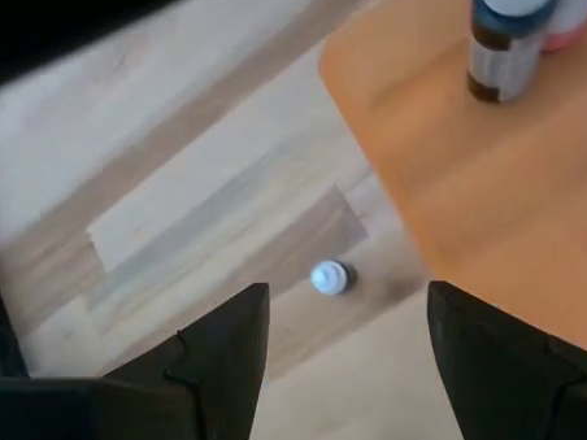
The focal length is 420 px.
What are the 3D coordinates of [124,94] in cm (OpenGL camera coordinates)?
(-13.9, 10.3, -35.4)

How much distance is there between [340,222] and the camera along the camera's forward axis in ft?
0.880

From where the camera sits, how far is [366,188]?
26.5cm

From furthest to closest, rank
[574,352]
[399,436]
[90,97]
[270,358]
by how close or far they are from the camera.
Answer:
[90,97] > [270,358] > [399,436] > [574,352]

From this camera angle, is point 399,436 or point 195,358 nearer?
point 195,358

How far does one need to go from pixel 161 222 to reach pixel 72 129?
0.430 feet

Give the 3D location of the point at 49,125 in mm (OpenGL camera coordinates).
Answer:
(-215, 84, -382)

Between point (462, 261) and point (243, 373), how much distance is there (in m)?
0.189

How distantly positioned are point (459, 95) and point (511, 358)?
0.720ft

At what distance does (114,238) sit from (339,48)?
222 millimetres

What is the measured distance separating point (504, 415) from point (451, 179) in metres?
0.196

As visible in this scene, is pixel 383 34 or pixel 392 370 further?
pixel 383 34

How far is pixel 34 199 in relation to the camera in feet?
1.237

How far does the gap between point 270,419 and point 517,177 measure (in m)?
0.211

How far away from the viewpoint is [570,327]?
8.32 inches

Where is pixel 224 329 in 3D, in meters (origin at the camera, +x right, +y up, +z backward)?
(-0.013, -0.020, -0.078)

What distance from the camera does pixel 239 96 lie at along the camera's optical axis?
31.1 centimetres

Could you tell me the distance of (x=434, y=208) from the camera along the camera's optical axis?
0.247 metres

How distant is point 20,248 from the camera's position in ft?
1.232

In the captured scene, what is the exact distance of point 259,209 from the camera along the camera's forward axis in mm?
292

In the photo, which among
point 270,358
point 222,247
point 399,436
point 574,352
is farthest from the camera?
point 222,247

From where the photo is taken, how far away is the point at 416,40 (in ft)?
0.871

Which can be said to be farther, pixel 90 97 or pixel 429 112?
pixel 90 97
